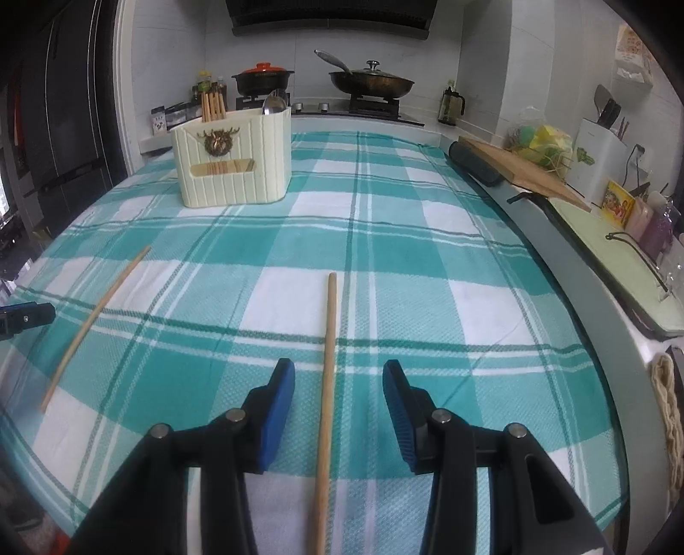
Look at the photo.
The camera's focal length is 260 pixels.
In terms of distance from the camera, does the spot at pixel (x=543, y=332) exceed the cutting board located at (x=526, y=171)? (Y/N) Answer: N
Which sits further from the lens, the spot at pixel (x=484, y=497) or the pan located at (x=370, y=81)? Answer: The pan located at (x=370, y=81)
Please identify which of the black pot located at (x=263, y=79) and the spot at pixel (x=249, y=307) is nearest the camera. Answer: The spot at pixel (x=249, y=307)
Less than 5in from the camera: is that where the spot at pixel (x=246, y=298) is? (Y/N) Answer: N
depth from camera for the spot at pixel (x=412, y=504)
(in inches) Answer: 4.2in
